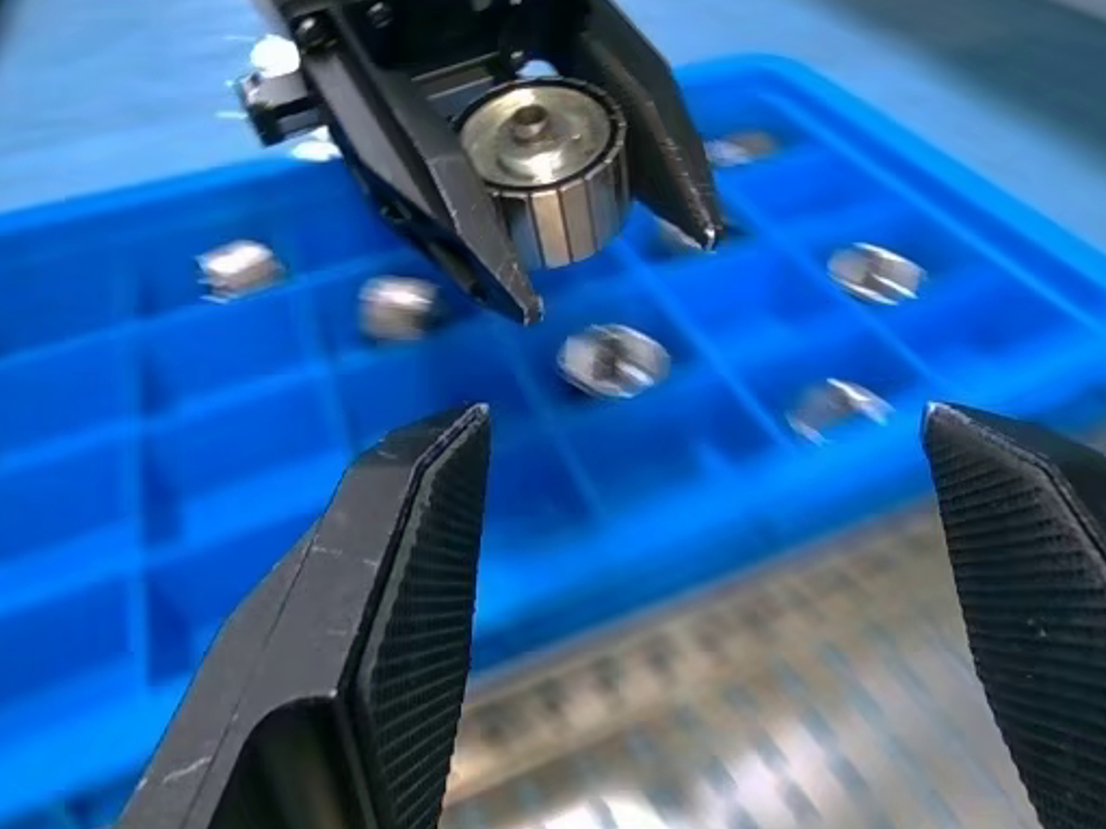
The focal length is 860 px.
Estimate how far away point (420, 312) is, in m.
0.275
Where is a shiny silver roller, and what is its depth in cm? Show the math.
Location: (544, 139)
Opposite edges: (518, 83), (602, 246)
Span in pixels = sqrt((602 - 518)**2 + (246 - 83)**2) = 183 px
Real span ~ 3.7 cm
Depth = focal length * real span / span in pixels = 860 * 3.7 / 183 = 17.4 cm
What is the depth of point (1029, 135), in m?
0.450
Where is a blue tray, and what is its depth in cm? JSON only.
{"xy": [139, 438], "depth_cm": 23.5}
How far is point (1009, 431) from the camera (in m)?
0.088
